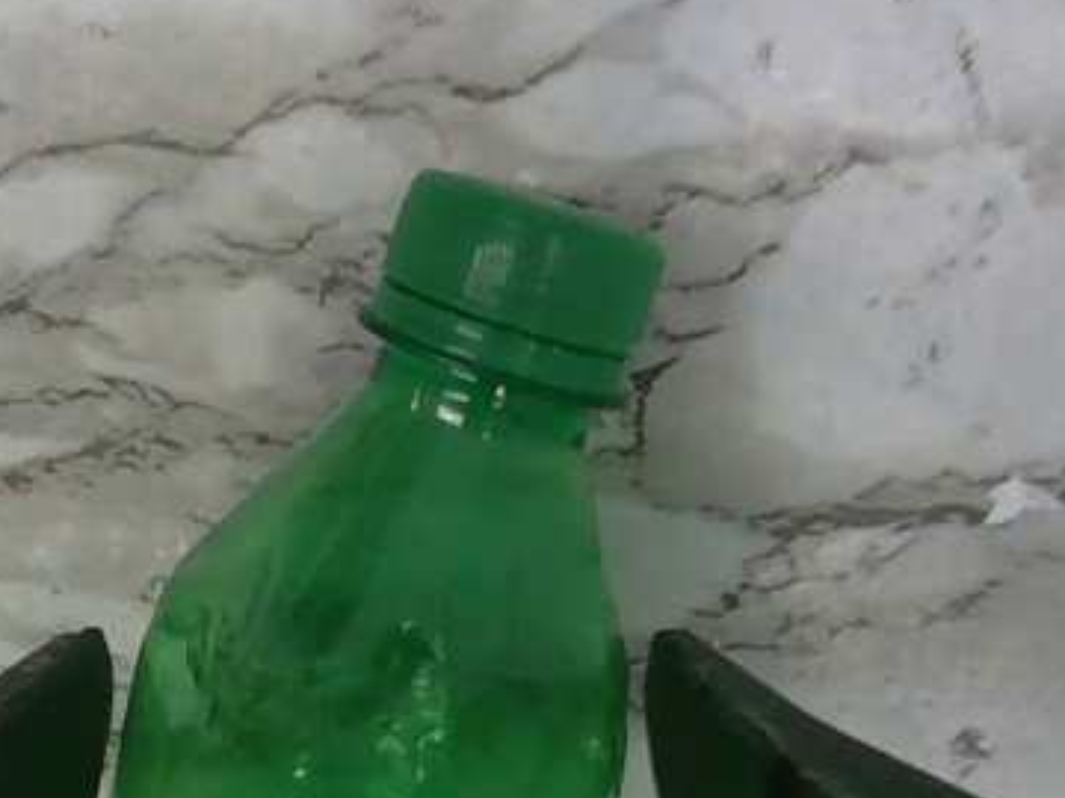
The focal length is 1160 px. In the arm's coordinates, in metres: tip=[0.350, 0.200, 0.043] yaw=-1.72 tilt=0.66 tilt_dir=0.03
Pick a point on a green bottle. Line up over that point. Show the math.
Green bottle: pixel (368, 766)
Going straight down, the gripper lands at: (374, 659)
Error right in the image ≈ 0.005 m
Error up in the image ≈ 0.000 m
Image right, in the arm's axes = (cos(yaw), sin(yaw)) = (cos(-1.72), sin(-1.72)) = (-0.149, -0.989)
Image up, in the arm's axes = (-sin(yaw), cos(yaw)) = (0.989, -0.149)
Move = error right · image right + error up · image up = 0.005 · (-0.149, -0.989) + 0.000 · (0.989, -0.149) = (-0.001, -0.005) m
Target = tip + move = (0.350, 0.200) + (-0.001, -0.005) = (0.349, 0.195) m
Length of the move = √((-0.001)² + (-0.005)²) = 0.005 m
Lined up before moving (within 0.02 m)? 0.005 < 0.02, so yes
